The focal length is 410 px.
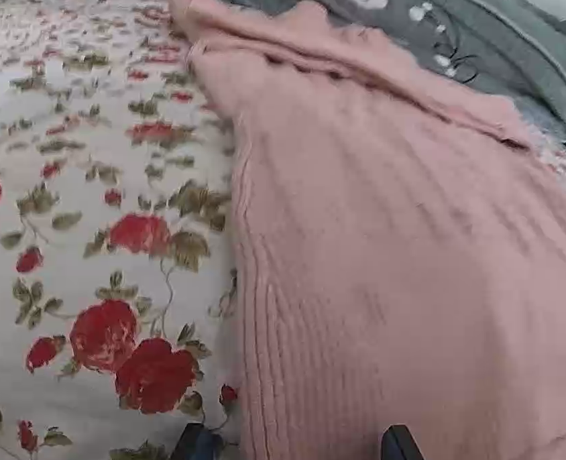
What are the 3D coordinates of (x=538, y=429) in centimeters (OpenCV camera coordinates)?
(10.4, 7.4, 12.8)

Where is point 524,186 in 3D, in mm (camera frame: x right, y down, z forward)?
(186, -44, 286)

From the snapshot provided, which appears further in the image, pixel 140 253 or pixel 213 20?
pixel 213 20

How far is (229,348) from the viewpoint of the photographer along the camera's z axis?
118 millimetres

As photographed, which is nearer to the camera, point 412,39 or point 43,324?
point 43,324

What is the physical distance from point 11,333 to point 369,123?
0.738ft

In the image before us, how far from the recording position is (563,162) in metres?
0.508

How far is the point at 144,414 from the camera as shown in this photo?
0.102 metres

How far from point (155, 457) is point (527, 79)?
27.16 inches

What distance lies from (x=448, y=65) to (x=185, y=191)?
1.706 feet

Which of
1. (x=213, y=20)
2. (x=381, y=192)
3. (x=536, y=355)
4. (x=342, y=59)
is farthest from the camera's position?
(x=342, y=59)

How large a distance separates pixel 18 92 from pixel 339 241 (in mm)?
187

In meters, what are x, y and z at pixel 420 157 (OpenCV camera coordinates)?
(0.082, -0.047, 0.240)

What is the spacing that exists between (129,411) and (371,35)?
50.2 cm

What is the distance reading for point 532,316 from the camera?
0.165 m

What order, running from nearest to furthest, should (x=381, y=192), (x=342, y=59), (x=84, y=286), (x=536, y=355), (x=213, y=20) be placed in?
(x=84, y=286) < (x=536, y=355) < (x=381, y=192) < (x=213, y=20) < (x=342, y=59)

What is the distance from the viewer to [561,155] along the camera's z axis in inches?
21.21

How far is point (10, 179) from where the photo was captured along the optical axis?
13.6cm

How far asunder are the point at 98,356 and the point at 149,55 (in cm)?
23.5

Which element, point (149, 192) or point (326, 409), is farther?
point (149, 192)

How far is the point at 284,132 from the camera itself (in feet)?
0.664

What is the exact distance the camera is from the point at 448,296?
0.506 feet

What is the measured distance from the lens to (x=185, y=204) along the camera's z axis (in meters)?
0.151
